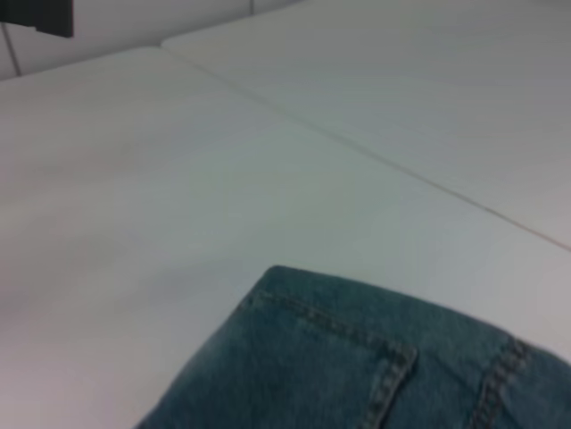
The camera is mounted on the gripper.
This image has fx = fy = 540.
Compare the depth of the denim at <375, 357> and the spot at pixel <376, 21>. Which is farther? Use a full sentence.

Of the denim at <375, 357> and the spot at pixel <376, 21>, the more distant from the viewpoint is the spot at pixel <376, 21>.

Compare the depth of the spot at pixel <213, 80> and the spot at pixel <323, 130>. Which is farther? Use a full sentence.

Of the spot at pixel <213, 80> and the spot at pixel <323, 130>, the more distant from the viewpoint is the spot at pixel <213, 80>.

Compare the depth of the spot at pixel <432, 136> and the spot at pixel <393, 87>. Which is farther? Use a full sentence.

Of the spot at pixel <432, 136> and the spot at pixel <393, 87>, the more distant from the viewpoint is the spot at pixel <393, 87>.

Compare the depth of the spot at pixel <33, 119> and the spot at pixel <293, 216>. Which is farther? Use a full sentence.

Of the spot at pixel <33, 119> and the spot at pixel <293, 216>, the more distant from the viewpoint is the spot at pixel <33, 119>.

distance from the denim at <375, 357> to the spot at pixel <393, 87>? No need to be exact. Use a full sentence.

The 3D distance between the denim at <375, 357> and the spot at pixel <393, 87> comes to 46 centimeters.

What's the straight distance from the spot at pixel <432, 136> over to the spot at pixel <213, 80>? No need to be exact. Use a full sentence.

The Euclidean distance from the spot at pixel <432, 136> to the spot at pixel <213, 80> measures 30 centimeters.

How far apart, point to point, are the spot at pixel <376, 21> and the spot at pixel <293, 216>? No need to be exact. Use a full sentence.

The distance of the spot at pixel <376, 21> from the spot at pixel <293, 216> is about 55 centimeters.

